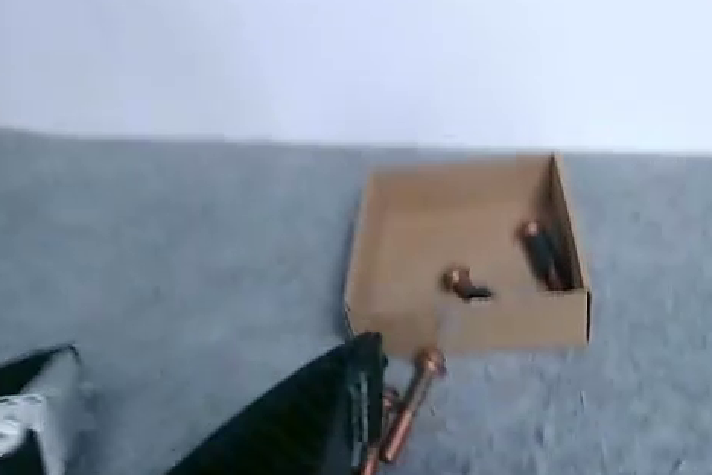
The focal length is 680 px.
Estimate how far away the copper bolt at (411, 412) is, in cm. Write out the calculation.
True size ≈ 7.2 cm
Opposite edges: (393, 461), (436, 349)
Apparent size = √((436 - 393)² + (461 - 349)²) = 120 px
Distance = focal length · true size / apparent size = 680 · 7.2 / 120 = 40.8 cm
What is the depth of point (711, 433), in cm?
36.2
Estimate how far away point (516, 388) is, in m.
0.395
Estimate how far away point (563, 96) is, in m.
0.587
